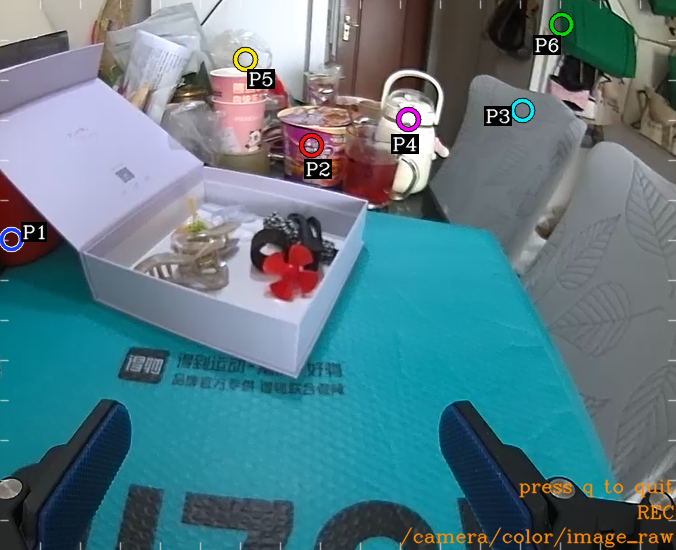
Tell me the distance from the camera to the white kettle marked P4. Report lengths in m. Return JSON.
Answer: {"result_m": 0.563}
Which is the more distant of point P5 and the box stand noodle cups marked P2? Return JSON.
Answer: {"result": "point P5"}
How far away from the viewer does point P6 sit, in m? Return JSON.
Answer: {"result_m": 1.345}
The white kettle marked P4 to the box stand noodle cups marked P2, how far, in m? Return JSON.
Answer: {"result_m": 0.152}
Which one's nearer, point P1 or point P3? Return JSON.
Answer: {"result": "point P1"}
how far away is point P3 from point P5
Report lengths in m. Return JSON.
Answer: {"result_m": 0.623}
